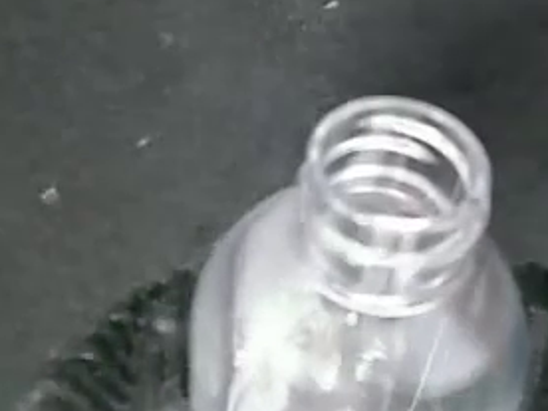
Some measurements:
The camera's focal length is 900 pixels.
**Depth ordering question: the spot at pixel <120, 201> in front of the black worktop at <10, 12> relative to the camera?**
nope

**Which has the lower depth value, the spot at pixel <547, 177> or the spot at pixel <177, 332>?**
The nearer one is the spot at pixel <177, 332>.

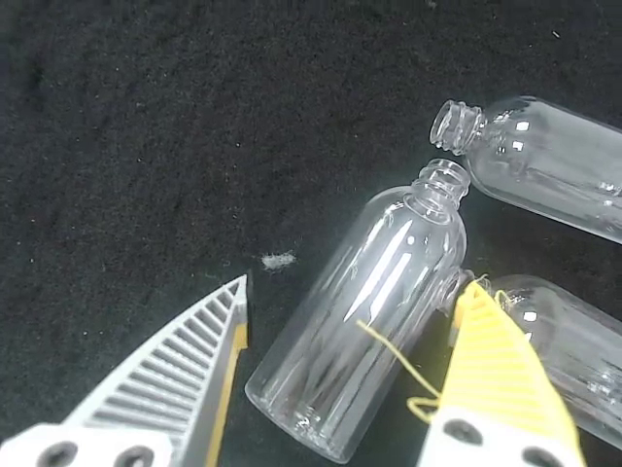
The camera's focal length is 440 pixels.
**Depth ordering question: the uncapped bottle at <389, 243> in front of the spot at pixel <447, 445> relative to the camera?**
nope

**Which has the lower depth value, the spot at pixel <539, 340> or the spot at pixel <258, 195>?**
The nearer one is the spot at pixel <539, 340>.

